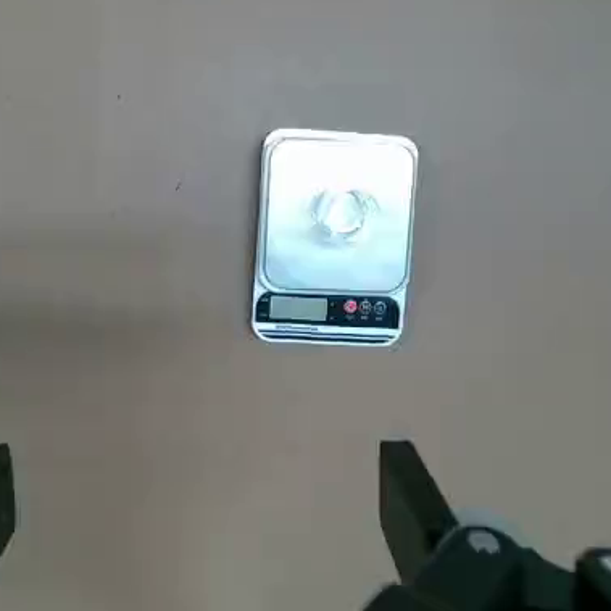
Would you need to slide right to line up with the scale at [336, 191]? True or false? True.
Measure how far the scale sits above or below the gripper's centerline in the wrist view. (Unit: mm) 39 mm up.
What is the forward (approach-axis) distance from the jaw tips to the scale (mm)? Around 425 mm.
